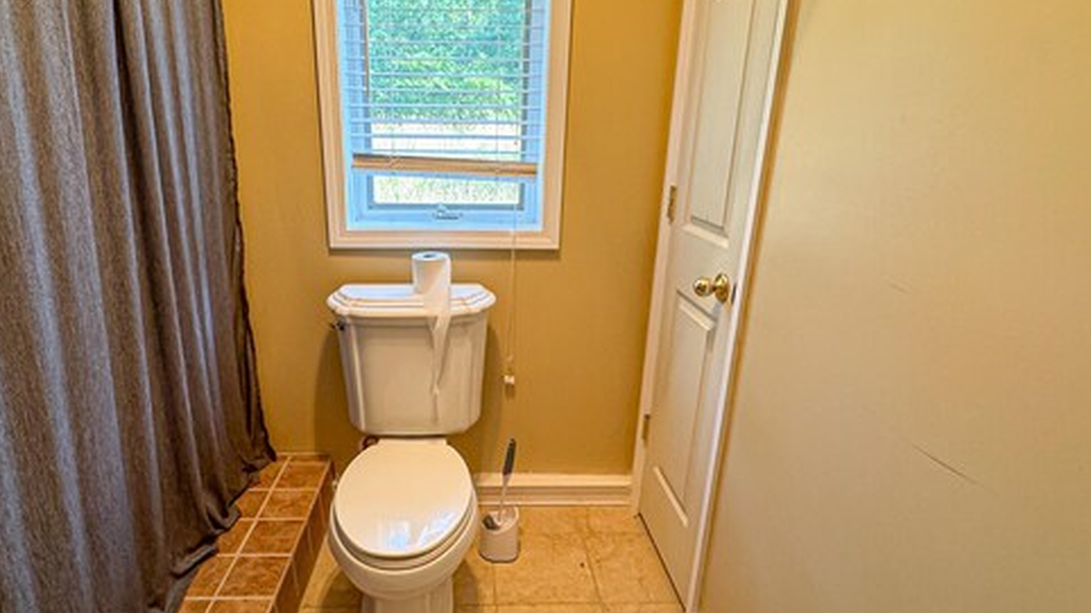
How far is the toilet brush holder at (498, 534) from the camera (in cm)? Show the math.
Edge pixels: (498, 506), (498, 563)
Physical size ≈ 17.6 cm
Size in the image = 563 - 506 = 57 px
Focal length ≈ 570 px
Depth = focal length × physical size / size in the image = 570 × 17.6 / 57 = 176.0 cm
